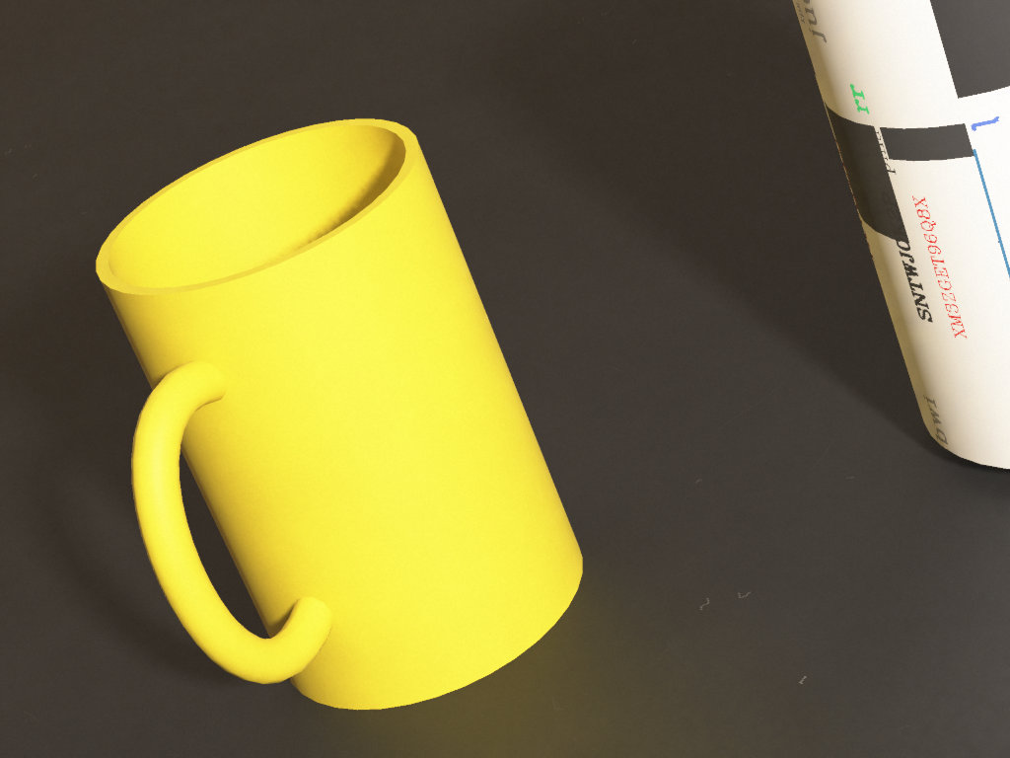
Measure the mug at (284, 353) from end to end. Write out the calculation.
Physical size ≈ 13.6 cm
Endpoints: (208, 162), (422, 700)
Size in pixels = √((422 - 208)² + (700 - 162)²) = 579 px
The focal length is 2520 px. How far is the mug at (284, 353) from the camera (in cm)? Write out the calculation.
Distance from the camera = focal length × physical size / size in pixels = 2520 × 13.6 / 579 = 59.2 cm
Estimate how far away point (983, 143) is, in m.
0.523
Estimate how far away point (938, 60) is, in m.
0.516
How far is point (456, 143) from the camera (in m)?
0.872
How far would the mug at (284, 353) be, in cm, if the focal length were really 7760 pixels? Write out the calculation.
Distance from the camera = focal length × physical size / size in pixels = 7760 × 13.6 / 579 = 182.3 cm
